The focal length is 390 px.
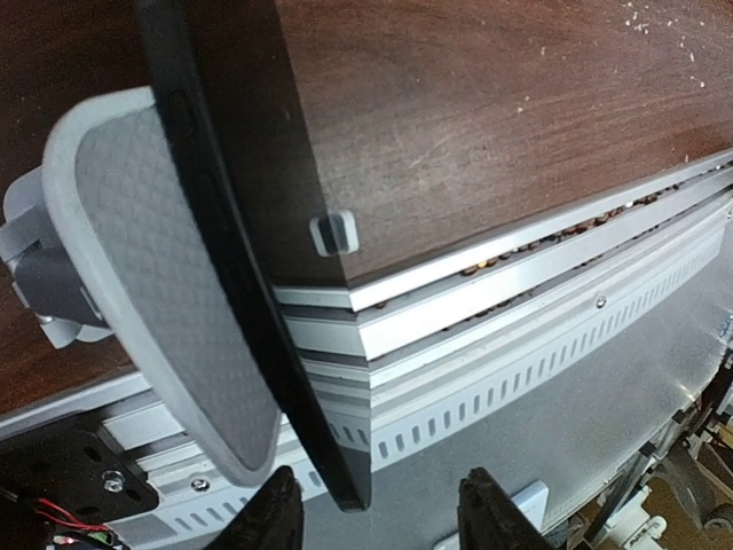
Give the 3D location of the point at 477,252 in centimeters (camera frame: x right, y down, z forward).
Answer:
(4.8, -1.7, 18.2)

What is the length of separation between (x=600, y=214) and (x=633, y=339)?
0.544 feet

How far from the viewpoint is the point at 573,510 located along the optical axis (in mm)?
509

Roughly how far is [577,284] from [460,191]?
4.70 inches

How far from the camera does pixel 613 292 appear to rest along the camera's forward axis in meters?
0.250

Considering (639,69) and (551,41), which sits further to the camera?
(639,69)

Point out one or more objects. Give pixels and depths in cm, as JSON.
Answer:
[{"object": "aluminium rail", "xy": [517, 298], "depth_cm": 20.9}, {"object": "phone stand", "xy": [52, 287], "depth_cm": 7.0}, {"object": "small grey clip", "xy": [332, 233], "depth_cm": 12.8}]

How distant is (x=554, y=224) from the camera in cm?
19.6

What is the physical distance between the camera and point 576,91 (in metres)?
0.166

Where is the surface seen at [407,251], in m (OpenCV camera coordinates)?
(0.013, -0.015, 0.167)

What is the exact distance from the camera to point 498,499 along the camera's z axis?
73 millimetres

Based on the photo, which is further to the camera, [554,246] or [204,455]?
[554,246]

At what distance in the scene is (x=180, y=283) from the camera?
0.155ft

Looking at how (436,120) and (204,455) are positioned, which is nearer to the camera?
(436,120)

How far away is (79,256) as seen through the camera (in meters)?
0.031

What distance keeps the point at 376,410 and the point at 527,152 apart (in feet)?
0.500

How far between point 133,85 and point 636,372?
46.4 cm

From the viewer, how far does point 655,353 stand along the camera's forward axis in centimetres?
35.1
